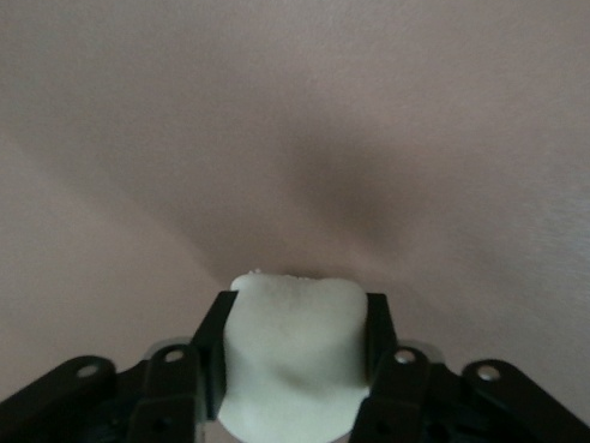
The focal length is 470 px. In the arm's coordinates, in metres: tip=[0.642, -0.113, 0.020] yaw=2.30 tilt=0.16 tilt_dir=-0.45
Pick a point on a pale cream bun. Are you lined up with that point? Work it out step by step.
Pale cream bun: pixel (296, 364)
Spot straight below the gripper: (300, 335)
Offset right in the image ≈ 0.007 m
Offset up in the image ≈ 0.011 m, ignoring height (the point only appears below the landing spot because of the viewpoint)
Image right, in the arm's axes = (cos(yaw), sin(yaw)) = (cos(2.30), sin(2.30)) = (-0.666, 0.746)
Image up, in the arm's axes = (-sin(yaw), cos(yaw)) = (-0.746, -0.666)
Move = offset right * image right + offset up * image up = 0.007 * (-0.666, 0.746) + 0.011 * (-0.746, -0.666) = (-0.013, -0.002) m
Target = tip + move = (0.642, -0.113) + (-0.013, -0.002) = (0.629, -0.115) m
Length of the move = sqrt((-0.013)^2 + (-0.002)^2) = 0.013 m
Lined up (within 0.02 m)? 0.013 < 0.02, so yes
